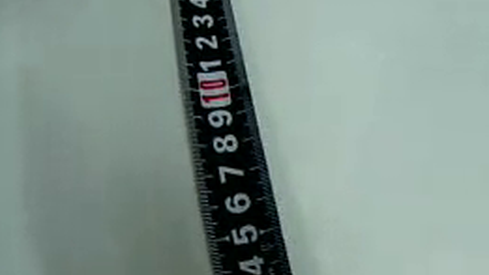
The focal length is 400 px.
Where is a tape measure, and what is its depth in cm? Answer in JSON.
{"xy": [248, 249], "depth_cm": 11.9}
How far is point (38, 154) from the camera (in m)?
0.145
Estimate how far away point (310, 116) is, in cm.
14.0
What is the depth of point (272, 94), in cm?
14.2
